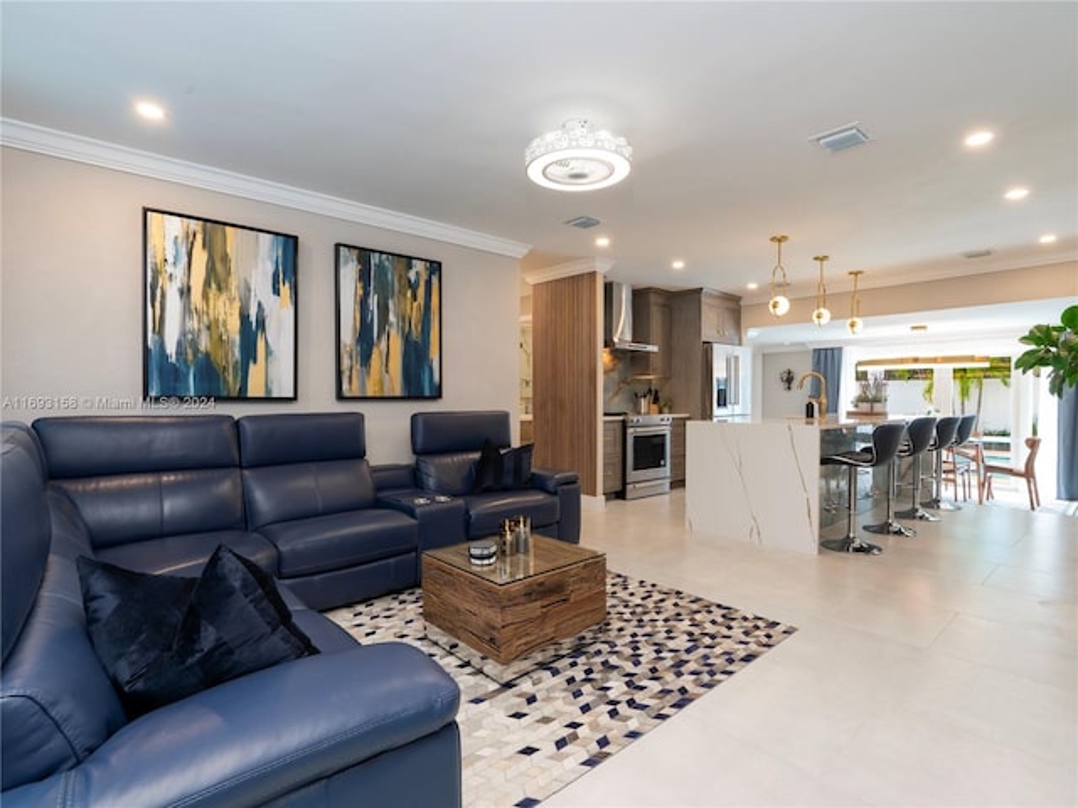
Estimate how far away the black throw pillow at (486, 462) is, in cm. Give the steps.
Edges: (489, 440), (482, 491)
Physical size ≈ 39.8 cm
Apparent size = √((489 − 482)² + (491 − 440)²) = 51 px
Focal length ≈ 540 px
Distance from the camera = focal length × physical size / apparent size = 540 × 39.8 / 51 = 421.4 cm
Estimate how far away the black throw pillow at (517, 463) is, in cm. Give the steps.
Edges: (517, 446), (517, 488)
Physical size ≈ 32.8 cm
Apparent size = 488 − 446 = 42 px
Distance from the camera = focal length × physical size / apparent size = 540 × 32.8 / 42 = 421.7 cm
